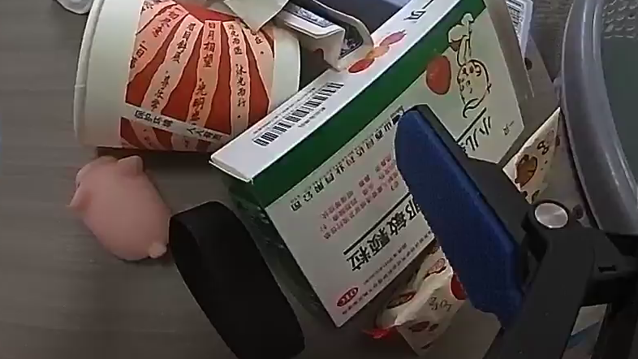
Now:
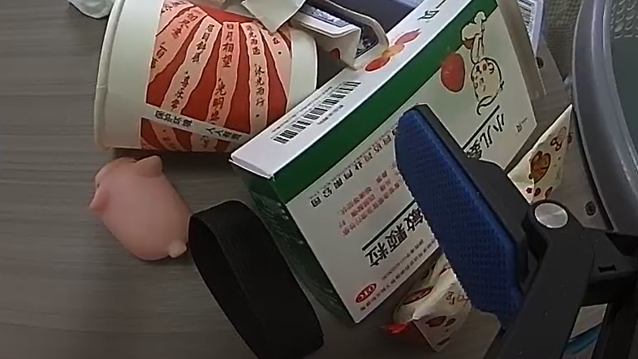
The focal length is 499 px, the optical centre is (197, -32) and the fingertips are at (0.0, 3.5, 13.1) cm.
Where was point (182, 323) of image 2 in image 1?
[163, 324]
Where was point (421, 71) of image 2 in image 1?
[406, 73]
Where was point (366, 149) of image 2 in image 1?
[348, 153]
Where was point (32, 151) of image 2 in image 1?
[15, 146]
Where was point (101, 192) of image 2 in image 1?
[81, 191]
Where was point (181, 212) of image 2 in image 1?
[161, 212]
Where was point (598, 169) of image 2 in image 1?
[586, 173]
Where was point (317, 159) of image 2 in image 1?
[298, 162]
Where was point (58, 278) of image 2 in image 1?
[42, 277]
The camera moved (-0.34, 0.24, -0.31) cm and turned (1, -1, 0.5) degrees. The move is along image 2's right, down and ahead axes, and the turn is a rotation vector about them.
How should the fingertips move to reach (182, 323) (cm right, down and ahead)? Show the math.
Same point in image 1: (163, 324)
Lens distortion: too large to triangulate
Depth ≈ 16.4 cm
Right of the camera ≈ -0.6 cm
Down from the camera ≈ 14.3 cm
Offset = (right, down, depth) − fingertips = (-0.6, 14.3, 16.4) − (0.0, 3.5, 13.1) = (-0.6, 10.8, 3.3) cm
Between the fingers? no
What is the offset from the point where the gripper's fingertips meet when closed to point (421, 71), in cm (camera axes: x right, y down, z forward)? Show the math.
Same point in image 1: (406, 73)
Lens distortion: noticeable, but triangulation still works here
Corrected for the turn = (406, 73) rotated by (-1, 1, -0.5) degrees = (418, 81)
Disparity in y = 81 − 71 = 10 px
Pixels from centre = 81 − (-32) = 113 px
Depth = (focal length × move down − pixels from centre × move ahead) ÷ disparity = (499 × 0.24 − 113 × (-0.31)) ÷ 10 = (119.76 − (-35.03)) ÷ 10 = 154.79 ÷ 10 = 15.5 cm
Right of the camera ≈ 7.6 cm
Down from the camera ≈ 3.5 cm
Offset = (right, down, depth) − fingertips = (7.6, 3.5, 15.5) − (0.0, 3.5, 13.1) = (7.6, 0.0, 2.4) cm
Between the fingers? no
